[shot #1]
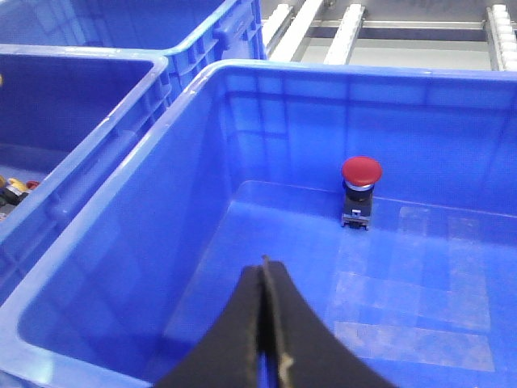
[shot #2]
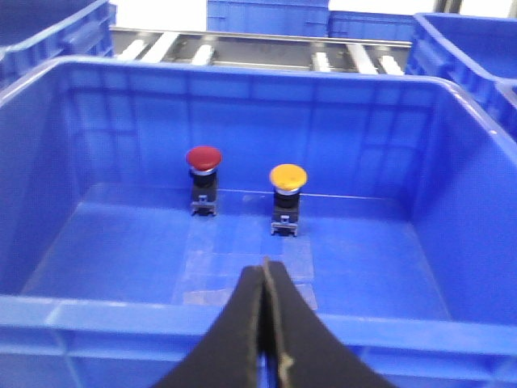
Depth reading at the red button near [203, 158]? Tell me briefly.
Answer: Roughly 409 millimeters from the viewpoint.
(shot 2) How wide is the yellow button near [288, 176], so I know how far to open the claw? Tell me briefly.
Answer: 37 millimeters or so.
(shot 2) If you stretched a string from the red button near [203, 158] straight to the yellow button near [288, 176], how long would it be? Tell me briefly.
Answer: About 91 millimeters apart.
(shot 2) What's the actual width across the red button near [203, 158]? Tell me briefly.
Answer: Probably around 37 millimeters.
